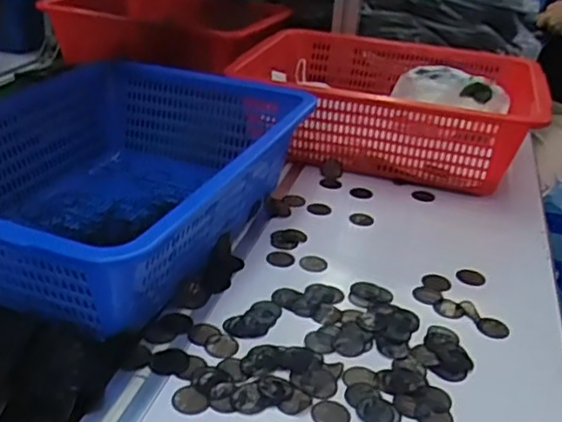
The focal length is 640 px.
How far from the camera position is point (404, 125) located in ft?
2.445

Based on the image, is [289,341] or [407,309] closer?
[289,341]

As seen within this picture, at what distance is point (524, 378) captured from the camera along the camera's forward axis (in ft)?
1.696

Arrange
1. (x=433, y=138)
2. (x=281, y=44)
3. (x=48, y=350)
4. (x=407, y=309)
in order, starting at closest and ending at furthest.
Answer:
(x=48, y=350) → (x=407, y=309) → (x=433, y=138) → (x=281, y=44)

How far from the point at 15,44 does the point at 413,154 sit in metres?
0.720

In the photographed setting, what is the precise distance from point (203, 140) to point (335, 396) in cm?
37.8

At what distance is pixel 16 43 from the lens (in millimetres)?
1087

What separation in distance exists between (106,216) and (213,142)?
0.507 feet

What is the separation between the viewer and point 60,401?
431mm

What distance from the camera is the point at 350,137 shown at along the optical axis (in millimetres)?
780

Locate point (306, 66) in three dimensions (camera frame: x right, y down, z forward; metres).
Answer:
(0.038, -0.215, 0.962)

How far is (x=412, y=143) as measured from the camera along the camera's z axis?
2.509 feet

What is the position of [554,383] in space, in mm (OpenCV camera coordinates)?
(218, 137, 522)

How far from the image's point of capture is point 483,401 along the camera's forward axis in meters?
0.490

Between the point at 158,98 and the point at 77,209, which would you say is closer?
the point at 77,209

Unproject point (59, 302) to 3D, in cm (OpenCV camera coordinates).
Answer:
(-16.9, 7.0, 48.7)

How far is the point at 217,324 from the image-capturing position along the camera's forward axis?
0.550m

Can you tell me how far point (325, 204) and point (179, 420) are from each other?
0.351 metres

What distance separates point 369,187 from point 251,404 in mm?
387

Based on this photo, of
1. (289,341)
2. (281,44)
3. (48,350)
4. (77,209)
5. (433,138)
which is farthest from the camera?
(281,44)

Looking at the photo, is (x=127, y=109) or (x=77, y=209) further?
(x=127, y=109)

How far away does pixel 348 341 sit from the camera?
53.6 centimetres

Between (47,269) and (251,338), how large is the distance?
170 millimetres
